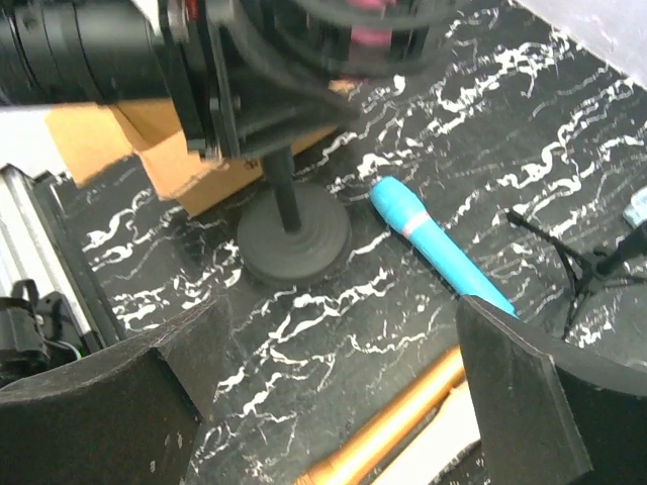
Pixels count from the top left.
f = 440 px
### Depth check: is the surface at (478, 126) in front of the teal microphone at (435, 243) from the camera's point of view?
No.

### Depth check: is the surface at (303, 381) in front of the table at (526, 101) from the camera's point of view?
Yes.

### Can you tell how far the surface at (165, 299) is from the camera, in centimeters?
Around 52 centimeters.

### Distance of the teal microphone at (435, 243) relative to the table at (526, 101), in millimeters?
Around 258 millimeters.

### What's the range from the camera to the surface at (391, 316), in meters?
Around 0.47 meters.

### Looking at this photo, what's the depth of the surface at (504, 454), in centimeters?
Around 10 centimeters.

